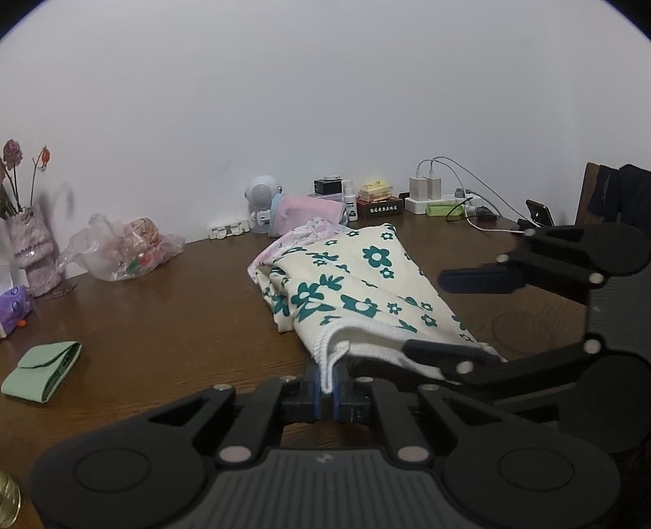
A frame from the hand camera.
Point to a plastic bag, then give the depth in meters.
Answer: (121, 252), 0.511 meters
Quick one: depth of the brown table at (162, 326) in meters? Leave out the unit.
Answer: 0.351
